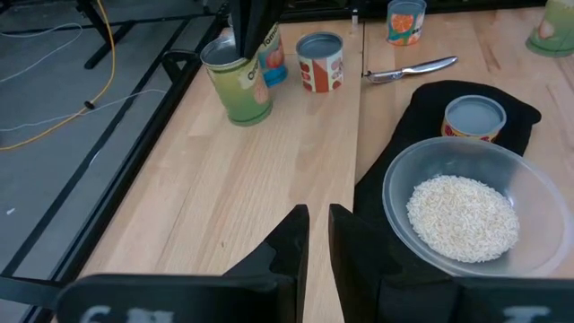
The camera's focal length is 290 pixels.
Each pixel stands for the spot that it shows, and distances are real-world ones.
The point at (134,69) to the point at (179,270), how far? About 269.0 cm.
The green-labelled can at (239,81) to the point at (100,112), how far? About 229.9 cm.
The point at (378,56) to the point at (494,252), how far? About 38.3 cm.
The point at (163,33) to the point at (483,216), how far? About 321.1 cm.
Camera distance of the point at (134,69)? 249.8 cm from the camera.
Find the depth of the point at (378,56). Its depth is about 53.0 cm.
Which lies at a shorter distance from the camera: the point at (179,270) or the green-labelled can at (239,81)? The point at (179,270) is closest.
